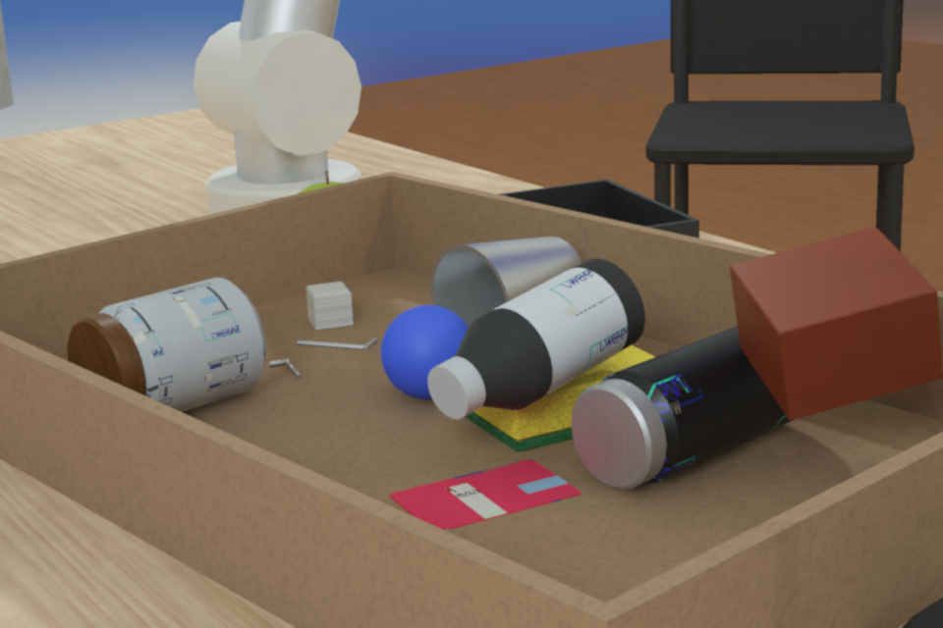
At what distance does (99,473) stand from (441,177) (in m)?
0.764

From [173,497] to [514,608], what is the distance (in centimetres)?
24.0

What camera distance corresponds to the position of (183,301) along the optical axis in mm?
948

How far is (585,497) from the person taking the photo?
2.727 feet

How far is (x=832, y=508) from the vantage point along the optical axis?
64.3 cm

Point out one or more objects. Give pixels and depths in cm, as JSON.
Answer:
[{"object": "card", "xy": [484, 495], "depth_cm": 83.7}, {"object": "ball", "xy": [419, 346], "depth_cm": 94.2}]

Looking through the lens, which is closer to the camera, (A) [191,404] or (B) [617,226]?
(A) [191,404]

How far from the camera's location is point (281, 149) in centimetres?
137.6

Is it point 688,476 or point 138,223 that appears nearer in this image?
point 688,476

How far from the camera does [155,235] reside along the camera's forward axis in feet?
3.602

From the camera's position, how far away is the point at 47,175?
1.627 meters

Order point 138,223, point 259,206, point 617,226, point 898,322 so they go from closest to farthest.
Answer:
point 898,322 < point 617,226 < point 259,206 < point 138,223

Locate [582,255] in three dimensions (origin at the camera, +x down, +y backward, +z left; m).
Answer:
(-0.039, -1.092, -0.075)

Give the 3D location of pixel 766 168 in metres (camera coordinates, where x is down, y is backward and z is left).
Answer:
(-0.407, -4.520, -0.824)

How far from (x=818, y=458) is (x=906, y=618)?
0.173 meters

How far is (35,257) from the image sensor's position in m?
1.046

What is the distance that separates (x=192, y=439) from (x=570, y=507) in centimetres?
19.7

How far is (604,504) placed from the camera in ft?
2.694
